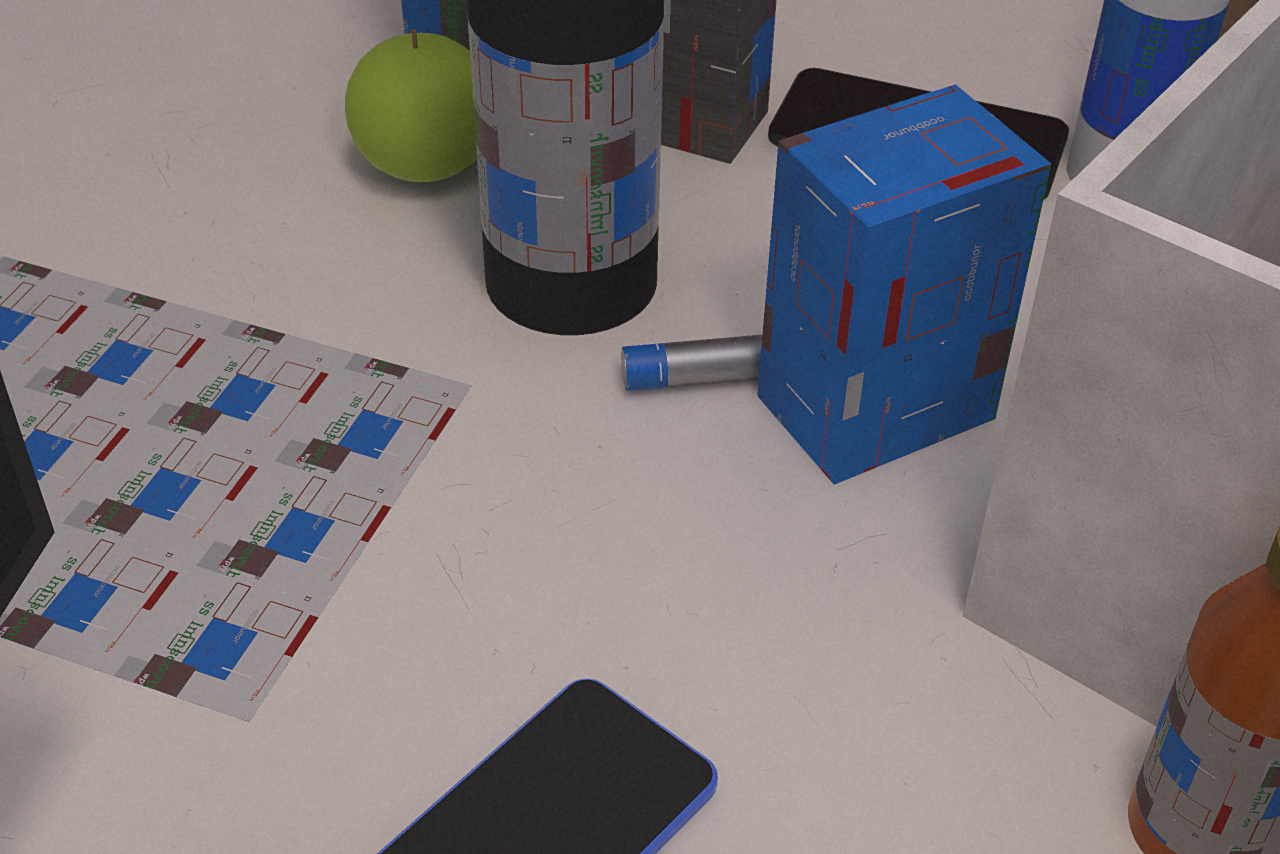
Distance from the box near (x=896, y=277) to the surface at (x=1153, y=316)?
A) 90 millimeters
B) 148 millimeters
B)
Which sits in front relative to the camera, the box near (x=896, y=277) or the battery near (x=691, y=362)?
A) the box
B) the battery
A)
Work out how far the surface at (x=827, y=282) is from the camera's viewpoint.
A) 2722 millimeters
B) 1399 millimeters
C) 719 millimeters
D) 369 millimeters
C)
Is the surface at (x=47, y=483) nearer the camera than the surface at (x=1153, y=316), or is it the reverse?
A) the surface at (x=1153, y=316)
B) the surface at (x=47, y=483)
A)
